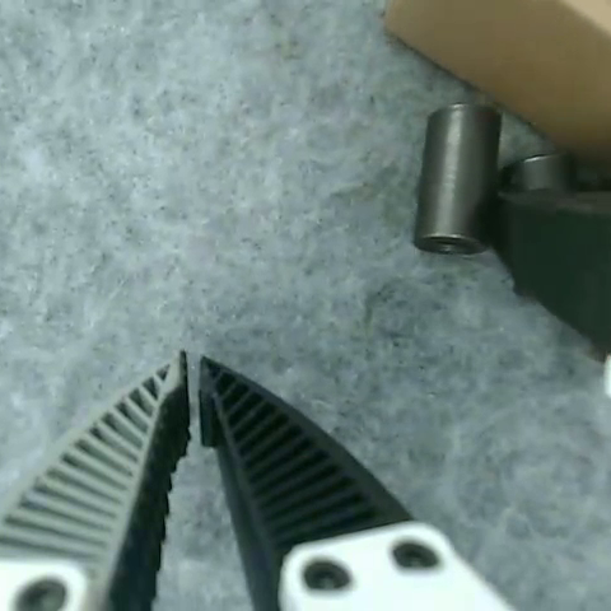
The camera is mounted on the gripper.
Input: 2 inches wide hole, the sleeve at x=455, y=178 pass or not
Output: Yes
